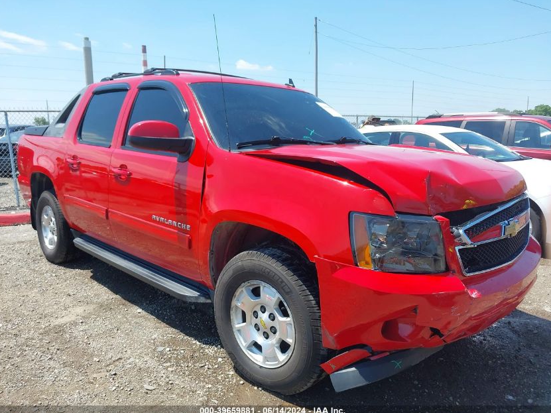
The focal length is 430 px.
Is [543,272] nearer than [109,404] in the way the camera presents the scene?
No

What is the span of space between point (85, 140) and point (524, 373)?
4069 mm

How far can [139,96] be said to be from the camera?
362 centimetres

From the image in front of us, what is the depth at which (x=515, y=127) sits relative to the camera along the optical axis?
8283 millimetres

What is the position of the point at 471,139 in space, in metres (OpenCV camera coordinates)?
(3.05, -1.04, 6.75)

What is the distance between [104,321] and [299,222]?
2195 millimetres

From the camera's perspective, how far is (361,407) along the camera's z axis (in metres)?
2.50

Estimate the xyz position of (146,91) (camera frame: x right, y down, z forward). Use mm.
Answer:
(-1068, -953, 3574)

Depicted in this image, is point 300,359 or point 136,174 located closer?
point 300,359

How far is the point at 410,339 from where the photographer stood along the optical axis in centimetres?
207

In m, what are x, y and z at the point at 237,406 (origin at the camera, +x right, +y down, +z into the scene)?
(-0.22, 1.15, 2.49)

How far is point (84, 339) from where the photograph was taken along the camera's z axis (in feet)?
10.6

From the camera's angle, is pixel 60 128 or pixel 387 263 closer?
pixel 387 263

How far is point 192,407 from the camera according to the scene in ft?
8.12

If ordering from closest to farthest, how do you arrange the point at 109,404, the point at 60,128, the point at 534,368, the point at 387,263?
1. the point at 387,263
2. the point at 109,404
3. the point at 534,368
4. the point at 60,128

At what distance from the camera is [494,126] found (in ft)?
27.9

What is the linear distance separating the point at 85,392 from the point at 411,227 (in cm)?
213

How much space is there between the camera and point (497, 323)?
358 centimetres

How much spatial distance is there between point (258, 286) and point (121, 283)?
2341mm

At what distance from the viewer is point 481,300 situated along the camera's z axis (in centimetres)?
209

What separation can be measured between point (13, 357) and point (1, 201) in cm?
735

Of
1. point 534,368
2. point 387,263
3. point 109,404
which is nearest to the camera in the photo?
point 387,263

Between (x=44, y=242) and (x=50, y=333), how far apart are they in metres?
1.99
